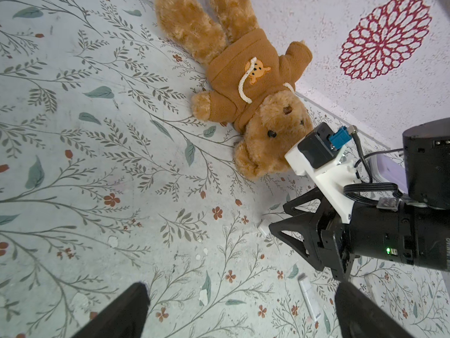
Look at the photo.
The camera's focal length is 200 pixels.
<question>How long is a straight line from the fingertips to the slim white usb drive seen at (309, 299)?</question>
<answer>258 mm</answer>
